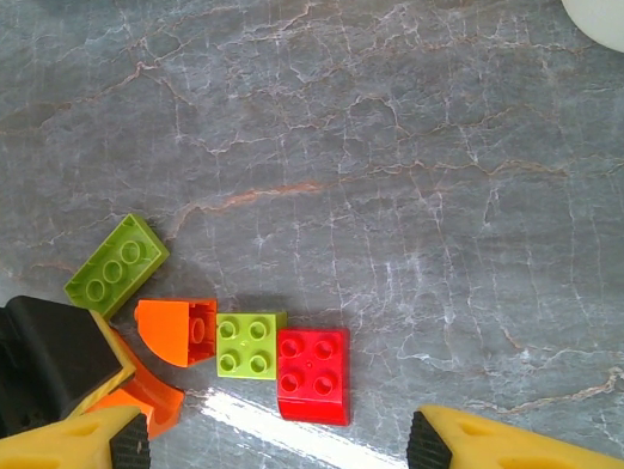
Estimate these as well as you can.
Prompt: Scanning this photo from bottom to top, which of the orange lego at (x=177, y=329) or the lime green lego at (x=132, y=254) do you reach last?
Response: The lime green lego.

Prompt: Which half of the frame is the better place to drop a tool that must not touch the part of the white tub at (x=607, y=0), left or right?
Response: Left.

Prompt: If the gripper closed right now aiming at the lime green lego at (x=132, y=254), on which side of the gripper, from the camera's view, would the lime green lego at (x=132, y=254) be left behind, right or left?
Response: Left.

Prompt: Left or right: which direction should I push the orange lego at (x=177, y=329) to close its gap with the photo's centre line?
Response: Right.

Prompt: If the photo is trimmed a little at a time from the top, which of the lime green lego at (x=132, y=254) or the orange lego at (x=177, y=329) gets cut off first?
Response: The lime green lego.

